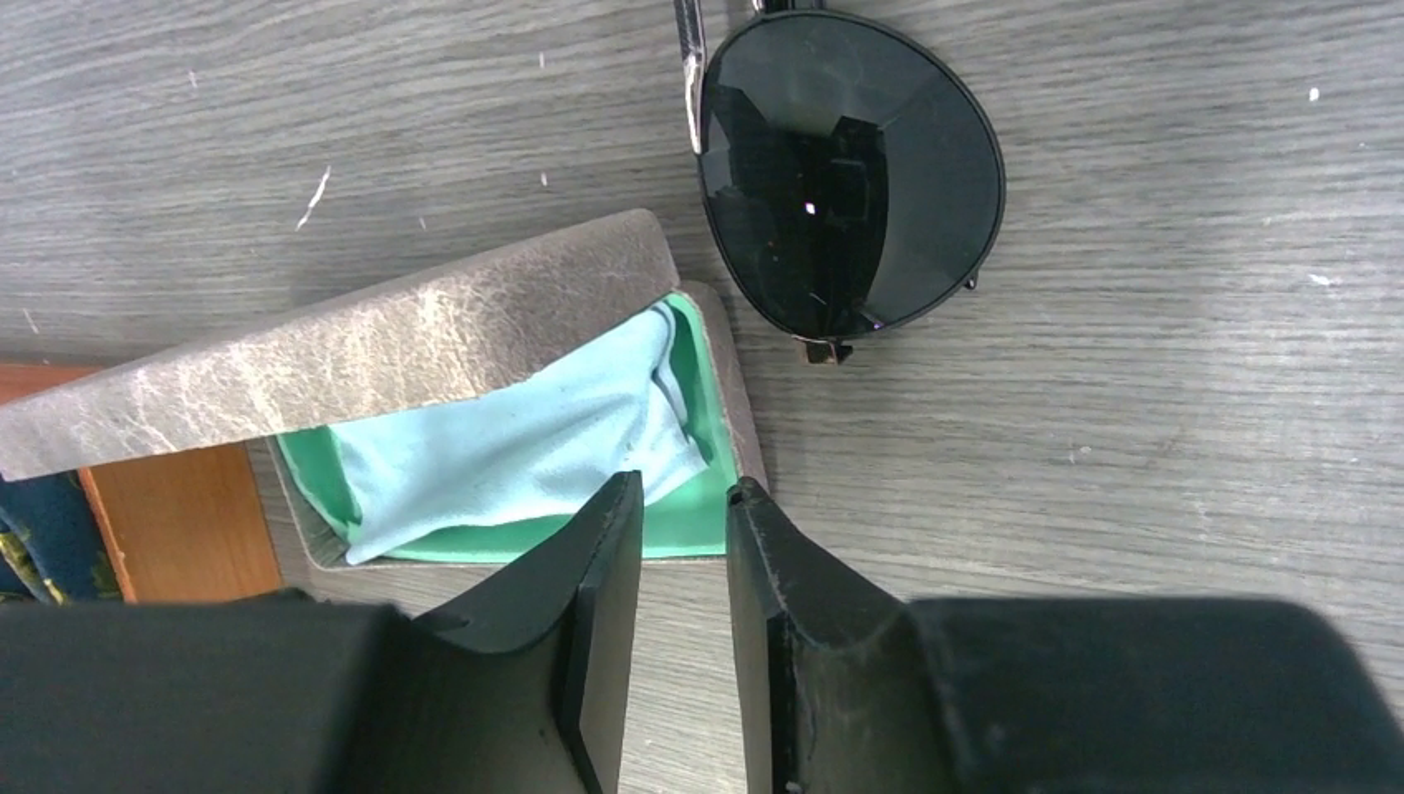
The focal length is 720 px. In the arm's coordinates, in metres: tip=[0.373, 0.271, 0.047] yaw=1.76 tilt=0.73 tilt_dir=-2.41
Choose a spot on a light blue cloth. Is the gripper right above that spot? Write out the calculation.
Light blue cloth: at (499, 459)
Going straight down, the gripper lands at: (718, 460)
Offset right in the image ≈ -0.068 m
Offset up in the image ≈ -0.010 m
Image right, in the arm's axes = (cos(yaw), sin(yaw)) = (cos(1.76), sin(1.76)) = (-0.188, 0.982)
Image up, in the arm's axes = (-sin(yaw), cos(yaw)) = (-0.982, -0.188)
Move = offset right * image right + offset up * image up = -0.068 * (-0.188, 0.982) + (-0.010) * (-0.982, -0.188) = (0.023, -0.065) m
New position = tip + move = (0.373, 0.271) + (0.023, -0.065) = (0.396, 0.206) m
Distance to move = sqrt(0.023^2 + (-0.065)^2) = 0.069 m
Lined up (within 0.02 m)? 0.069 >= 0.02, so no
